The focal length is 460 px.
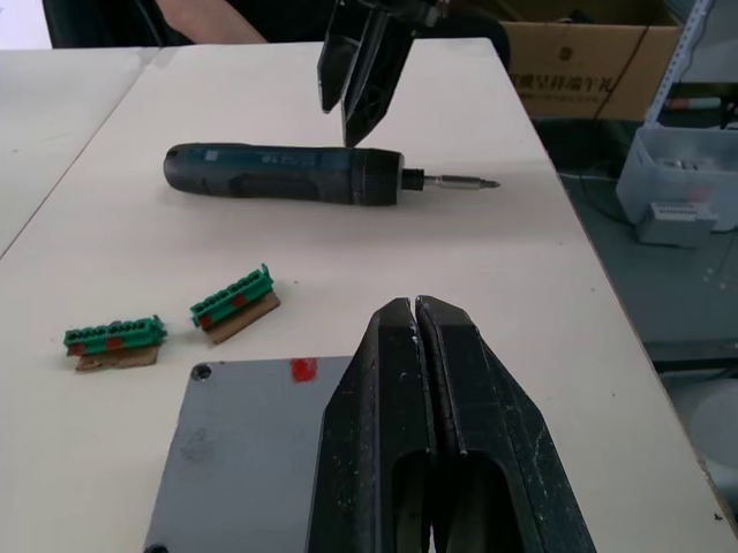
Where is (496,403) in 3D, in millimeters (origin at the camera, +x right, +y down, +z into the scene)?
(18, 18, 63)

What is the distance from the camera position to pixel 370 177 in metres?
0.30

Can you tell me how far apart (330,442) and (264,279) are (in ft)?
0.69

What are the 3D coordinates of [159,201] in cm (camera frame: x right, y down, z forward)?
(-15.9, -5.6, 34.2)

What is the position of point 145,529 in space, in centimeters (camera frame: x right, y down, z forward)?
(-9.4, 10.7, 18.9)

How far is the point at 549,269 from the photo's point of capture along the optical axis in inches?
11.20

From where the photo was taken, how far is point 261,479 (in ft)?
0.48

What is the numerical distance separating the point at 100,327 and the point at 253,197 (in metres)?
0.14

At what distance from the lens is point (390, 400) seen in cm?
6.4

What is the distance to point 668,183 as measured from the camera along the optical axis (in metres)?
1.14

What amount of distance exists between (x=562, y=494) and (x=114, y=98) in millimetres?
546

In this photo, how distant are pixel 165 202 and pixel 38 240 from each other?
89 mm

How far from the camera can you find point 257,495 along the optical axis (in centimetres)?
14.4

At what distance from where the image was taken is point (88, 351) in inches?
9.47

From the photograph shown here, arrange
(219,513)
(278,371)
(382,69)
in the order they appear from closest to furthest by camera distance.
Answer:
(219,513), (278,371), (382,69)

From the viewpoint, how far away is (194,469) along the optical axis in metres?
0.15

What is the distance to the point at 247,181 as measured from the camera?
31.6cm

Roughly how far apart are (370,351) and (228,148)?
285 millimetres

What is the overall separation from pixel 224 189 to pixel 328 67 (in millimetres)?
111

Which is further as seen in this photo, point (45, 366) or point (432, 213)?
point (432, 213)

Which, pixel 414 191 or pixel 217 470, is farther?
pixel 414 191

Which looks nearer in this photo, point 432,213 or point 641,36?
point 432,213

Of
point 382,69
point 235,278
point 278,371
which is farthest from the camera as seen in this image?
point 235,278
